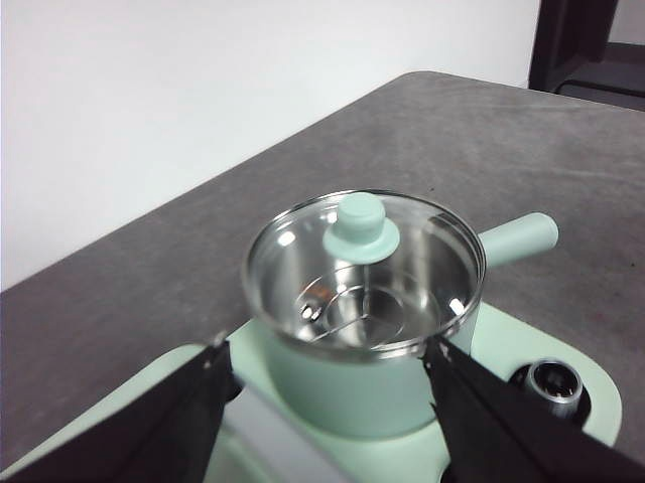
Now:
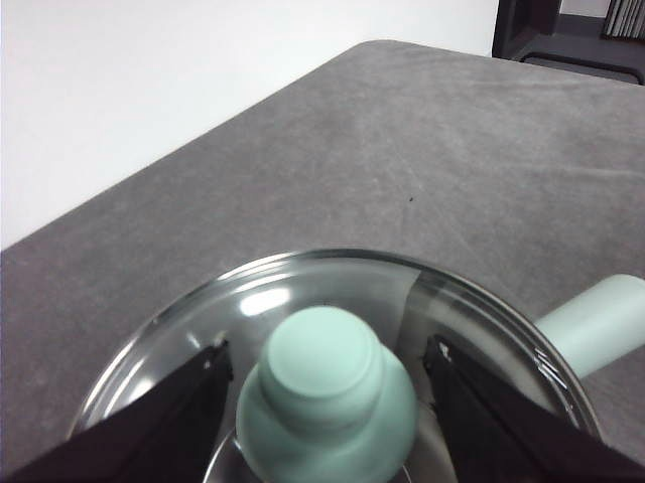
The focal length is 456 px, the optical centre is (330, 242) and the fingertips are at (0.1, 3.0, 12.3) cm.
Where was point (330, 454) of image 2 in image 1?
[362, 247]
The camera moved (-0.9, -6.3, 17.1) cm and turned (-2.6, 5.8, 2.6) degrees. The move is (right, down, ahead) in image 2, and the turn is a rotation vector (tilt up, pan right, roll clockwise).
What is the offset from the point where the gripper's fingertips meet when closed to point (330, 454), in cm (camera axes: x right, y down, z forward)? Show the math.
In image 1: (362, 247)
Lens distortion: small
With the camera's turn undone = (362, 247) rotated by (2.6, -5.8, -2.6) degrees = (316, 226)
Parallax in y = 226 − 454 = -228 px
Pixels from centre = 226 − 242 = -16 px
Depth = (focal length × move down − pixels from centre × move ahead) ÷ parallax = (456 × (-6.3) − (-16) × 17.1) ÷ (-228) = (-2872.8 − (-273.6)) ÷ (-228) = -2599.2 ÷ (-228) = 11.4 cm
Right of the camera = (x − centre x) × depth ÷ focal length = (330 − 330) × 11.4 ÷ 456 = 0.0 cm
Down from the camera = (y − centre y) × depth ÷ focal length = (454 − 242) × 11.4 ÷ 456 = 5.3 cm
From the fingertips = (right, down, depth) − fingertips = (0.0, 5.3, 11.4) − (0.1, 3.0, 12.3) = (-0.1, 2.3, -0.9) cm
Would the fingertips close on that exact spot? no
